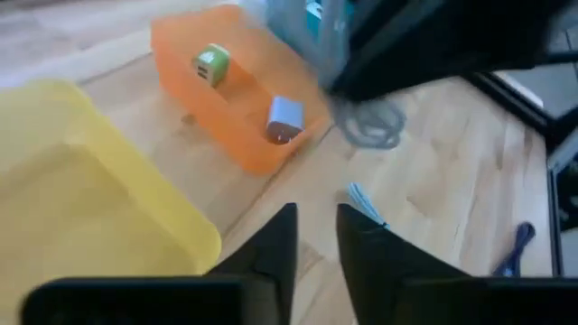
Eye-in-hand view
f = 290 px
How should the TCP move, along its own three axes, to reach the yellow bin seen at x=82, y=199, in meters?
Go 0.19 m left, 0.05 m down and 0.12 m forward.
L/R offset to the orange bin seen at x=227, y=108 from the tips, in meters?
Around 0.07 m left.
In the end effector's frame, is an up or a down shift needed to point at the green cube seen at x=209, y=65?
It's up in the gripper's frame.
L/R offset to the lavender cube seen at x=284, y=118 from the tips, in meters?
Around 0.02 m left.
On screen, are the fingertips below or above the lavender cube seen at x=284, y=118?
In the frame, the fingertips are below the lavender cube seen at x=284, y=118.
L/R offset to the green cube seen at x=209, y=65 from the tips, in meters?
Around 0.11 m left.
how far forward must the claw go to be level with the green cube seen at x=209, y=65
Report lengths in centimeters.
About 26 cm.
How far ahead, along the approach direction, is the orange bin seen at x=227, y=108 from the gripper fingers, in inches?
Around 8 in to go.
